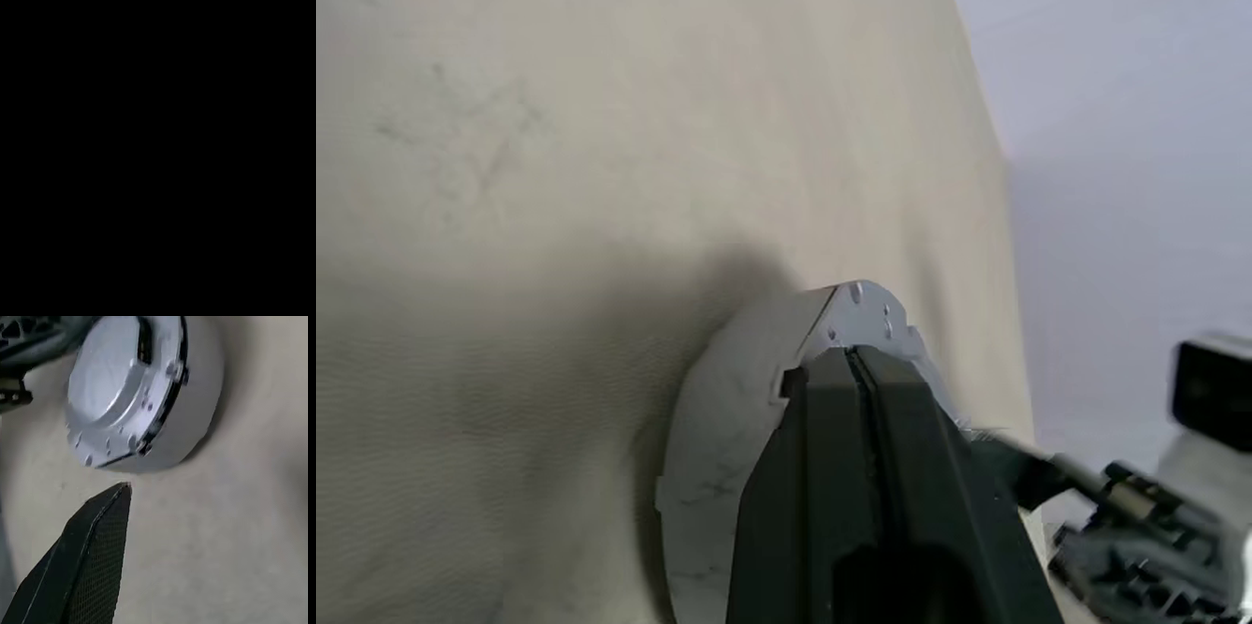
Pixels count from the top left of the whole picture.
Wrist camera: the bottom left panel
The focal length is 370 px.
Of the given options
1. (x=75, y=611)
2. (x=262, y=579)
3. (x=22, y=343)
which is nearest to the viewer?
(x=75, y=611)

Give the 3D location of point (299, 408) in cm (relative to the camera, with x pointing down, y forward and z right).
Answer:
(-2.3, 12.9, 5.3)

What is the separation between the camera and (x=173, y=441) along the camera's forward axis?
145 millimetres

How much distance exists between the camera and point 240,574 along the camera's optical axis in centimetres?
13.8

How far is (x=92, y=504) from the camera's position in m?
0.090

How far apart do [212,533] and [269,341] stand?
0.269 ft

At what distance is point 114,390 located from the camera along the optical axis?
14.3cm

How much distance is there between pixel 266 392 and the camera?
0.141m

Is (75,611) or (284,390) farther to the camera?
(284,390)

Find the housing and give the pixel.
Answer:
[192, 409]

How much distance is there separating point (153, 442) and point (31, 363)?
0.105 metres

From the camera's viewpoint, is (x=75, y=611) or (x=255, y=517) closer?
(x=75, y=611)

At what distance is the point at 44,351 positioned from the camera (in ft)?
0.642

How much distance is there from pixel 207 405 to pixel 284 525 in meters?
0.054

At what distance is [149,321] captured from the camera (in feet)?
0.478

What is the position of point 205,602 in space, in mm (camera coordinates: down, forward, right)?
(52, 150, 21)

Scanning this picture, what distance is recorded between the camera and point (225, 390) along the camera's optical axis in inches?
6.14

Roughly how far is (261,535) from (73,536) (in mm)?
79
